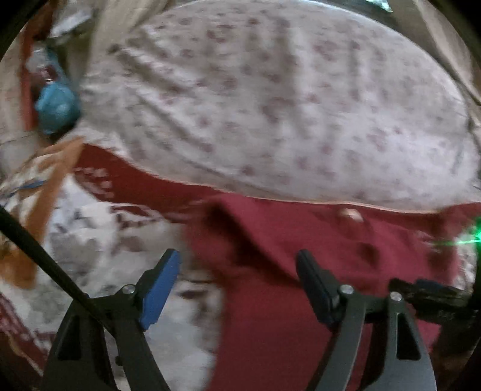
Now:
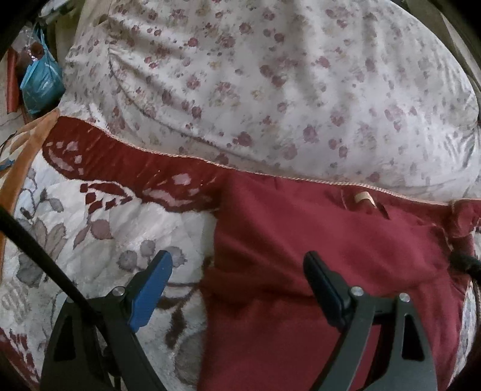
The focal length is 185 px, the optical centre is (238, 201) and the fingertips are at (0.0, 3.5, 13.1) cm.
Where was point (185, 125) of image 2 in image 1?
[198, 158]
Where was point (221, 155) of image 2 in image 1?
[230, 184]
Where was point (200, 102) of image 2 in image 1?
[211, 138]
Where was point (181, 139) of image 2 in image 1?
[195, 170]
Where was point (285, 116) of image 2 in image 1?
[281, 149]
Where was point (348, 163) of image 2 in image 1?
[336, 185]
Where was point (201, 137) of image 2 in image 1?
[213, 169]
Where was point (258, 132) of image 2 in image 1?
[259, 164]
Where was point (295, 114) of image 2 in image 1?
[289, 147]
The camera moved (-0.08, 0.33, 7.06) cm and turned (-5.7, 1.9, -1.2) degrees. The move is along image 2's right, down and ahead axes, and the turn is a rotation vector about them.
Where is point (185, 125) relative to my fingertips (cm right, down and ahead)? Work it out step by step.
Match in image 1: (198, 158)
Lens distortion: too large to triangulate
Depth ≈ 29.3 cm
Right of the camera ≈ -9.2 cm
Down from the camera ≈ -13.2 cm
Offset = (right, down, depth) - fingertips = (-9.2, -13.2, 29.3) - (0.0, 3.5, 13.1) = (-9.2, -16.7, 16.2) cm
Between the fingers? no
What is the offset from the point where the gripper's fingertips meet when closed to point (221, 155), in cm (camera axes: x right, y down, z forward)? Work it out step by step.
Match in image 1: (230, 184)
Lens distortion: small
Corrected for the turn = (230, 184) rotated by (5.7, -1.9, 1.2) degrees = (224, 165)
Disparity in y = 165 - 155 = 10 px
Pixels from centre = 165 - 201 = -36 px
Depth = (focal length * move down - pixels from centre * move ahead) / disparity = (185 * 0.33 - (-36) * 7.06) / 10 = (61.05 - (-254.16)) / 10 = 315.21 / 10 = 31.5 cm
Right of the camera = (x - centre x) * depth / focal length = (221 - 238) * 31.5 / 185 = -2.9 cm
Down from the camera = (y - centre y) * depth / focal length = (155 - 201) * 31.5 / 185 = -7.8 cm
Offset = (right, down, depth) - fingertips = (-2.9, -7.8, 31.5) - (0.0, 3.5, 13.1) = (-2.9, -11.3, 18.4) cm
Between the fingers? no
